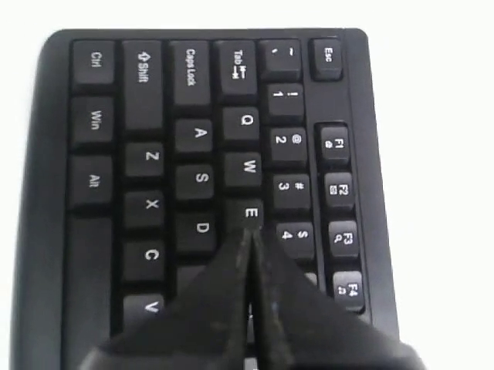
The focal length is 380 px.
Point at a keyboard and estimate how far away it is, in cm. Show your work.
Pixel: (175, 138)
Edges: (23, 204), (380, 168)
Size in the image = sqrt((380 - 23)^2 + (204 - 168)^2) = 359 px
Physical size: about 14.1 cm
Depth = focal length * physical size / size in the image = 380 * 14.1 / 359 = 14.9 cm
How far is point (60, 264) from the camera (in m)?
0.14
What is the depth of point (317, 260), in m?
0.15
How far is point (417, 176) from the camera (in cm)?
17.2
